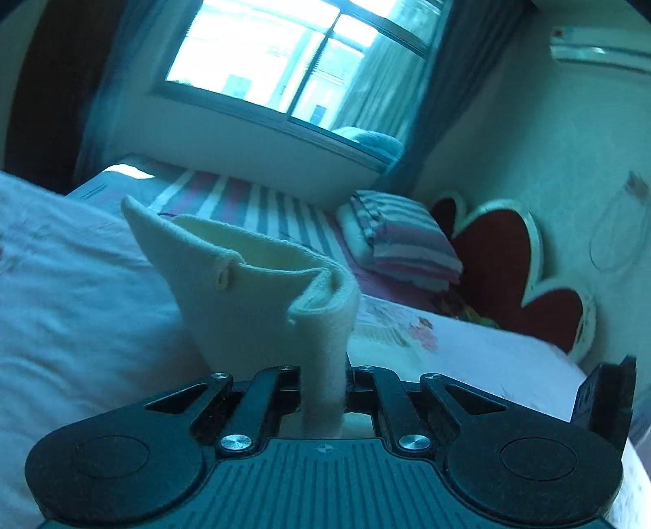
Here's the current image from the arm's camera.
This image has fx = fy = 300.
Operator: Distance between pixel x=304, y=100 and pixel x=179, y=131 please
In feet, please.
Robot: approximately 2.5 ft
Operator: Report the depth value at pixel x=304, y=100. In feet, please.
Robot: approximately 5.3 ft
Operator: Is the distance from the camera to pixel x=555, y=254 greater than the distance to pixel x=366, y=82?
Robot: no
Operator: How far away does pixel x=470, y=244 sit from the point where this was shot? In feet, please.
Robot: approximately 5.2 ft
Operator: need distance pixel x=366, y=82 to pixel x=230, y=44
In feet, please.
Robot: approximately 2.9 ft
